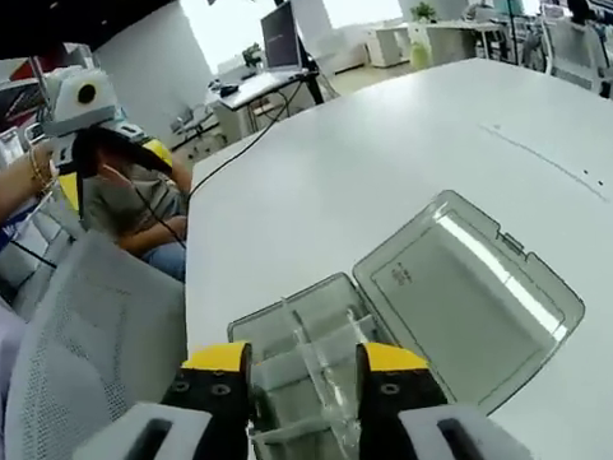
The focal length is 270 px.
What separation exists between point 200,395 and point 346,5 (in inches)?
208.98

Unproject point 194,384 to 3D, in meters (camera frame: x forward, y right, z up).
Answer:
(0.073, -0.037, -0.052)

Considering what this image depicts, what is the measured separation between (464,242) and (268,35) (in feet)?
3.375

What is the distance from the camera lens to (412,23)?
9.214ft

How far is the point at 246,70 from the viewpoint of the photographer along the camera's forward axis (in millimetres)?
2304

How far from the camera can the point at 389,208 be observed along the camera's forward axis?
336 millimetres

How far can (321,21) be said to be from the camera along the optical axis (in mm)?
3596

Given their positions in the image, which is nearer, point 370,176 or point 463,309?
point 463,309

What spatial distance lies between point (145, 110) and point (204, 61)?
126.5 centimetres

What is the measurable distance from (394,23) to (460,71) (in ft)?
14.913

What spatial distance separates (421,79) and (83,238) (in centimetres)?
93.9

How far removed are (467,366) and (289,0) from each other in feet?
2.996

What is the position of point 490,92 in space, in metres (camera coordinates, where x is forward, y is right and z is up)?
(0.518, 0.491, 0.358)

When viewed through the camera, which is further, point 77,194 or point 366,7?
point 366,7

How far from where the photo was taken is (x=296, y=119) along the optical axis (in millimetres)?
722

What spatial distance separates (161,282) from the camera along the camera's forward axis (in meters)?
0.330

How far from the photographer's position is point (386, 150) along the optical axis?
440 mm

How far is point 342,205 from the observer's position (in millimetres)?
370

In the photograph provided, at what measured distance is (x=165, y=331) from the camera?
287 mm

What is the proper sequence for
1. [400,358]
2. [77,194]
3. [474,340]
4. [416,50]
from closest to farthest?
[400,358] < [474,340] < [77,194] < [416,50]

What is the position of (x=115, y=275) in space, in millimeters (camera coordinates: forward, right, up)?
(274, -241, -60)

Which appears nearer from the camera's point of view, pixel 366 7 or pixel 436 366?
pixel 436 366

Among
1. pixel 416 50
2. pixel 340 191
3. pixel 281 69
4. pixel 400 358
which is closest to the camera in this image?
pixel 400 358
